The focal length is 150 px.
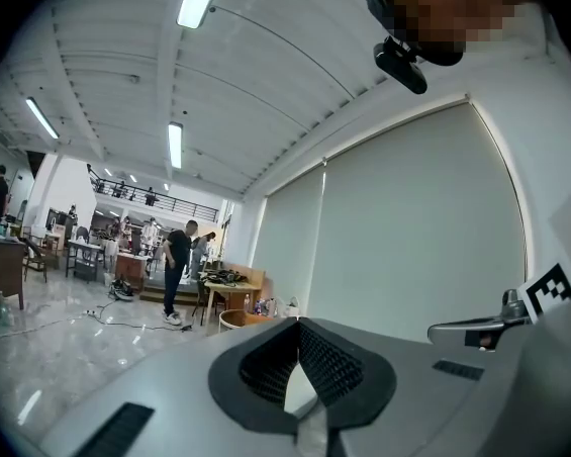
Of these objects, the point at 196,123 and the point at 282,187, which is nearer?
the point at 196,123

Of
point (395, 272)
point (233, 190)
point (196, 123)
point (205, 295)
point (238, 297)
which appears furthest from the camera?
point (233, 190)

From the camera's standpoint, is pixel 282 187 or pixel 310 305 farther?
pixel 282 187

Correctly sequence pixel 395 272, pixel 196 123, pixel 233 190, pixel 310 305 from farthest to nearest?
pixel 233 190, pixel 196 123, pixel 310 305, pixel 395 272

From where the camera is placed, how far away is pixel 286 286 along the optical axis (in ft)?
6.468

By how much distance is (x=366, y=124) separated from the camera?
4.223 ft

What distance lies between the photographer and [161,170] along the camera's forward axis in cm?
290.6

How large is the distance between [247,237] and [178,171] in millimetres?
2294

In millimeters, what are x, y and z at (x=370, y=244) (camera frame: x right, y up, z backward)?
(688, -121, -1128)

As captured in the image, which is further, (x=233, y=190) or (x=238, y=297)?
(x=233, y=190)

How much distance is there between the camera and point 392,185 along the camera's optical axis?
3.541 feet

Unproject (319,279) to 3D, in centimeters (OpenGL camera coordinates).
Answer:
(34.5, -51.6, -145.9)

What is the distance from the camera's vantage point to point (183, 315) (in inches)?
80.14

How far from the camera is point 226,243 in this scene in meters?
4.415

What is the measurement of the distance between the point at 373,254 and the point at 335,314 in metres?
0.642

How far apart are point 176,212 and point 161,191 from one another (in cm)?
98.4

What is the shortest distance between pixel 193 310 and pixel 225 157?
2.820 meters

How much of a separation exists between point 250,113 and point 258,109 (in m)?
0.127

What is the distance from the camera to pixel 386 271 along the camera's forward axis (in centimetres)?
95.7

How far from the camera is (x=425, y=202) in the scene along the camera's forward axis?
830mm

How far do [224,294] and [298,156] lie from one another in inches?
110.59

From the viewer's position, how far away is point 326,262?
4.756 feet

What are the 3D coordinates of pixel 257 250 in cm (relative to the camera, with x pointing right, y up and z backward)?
(-54.4, -41.3, -288.1)
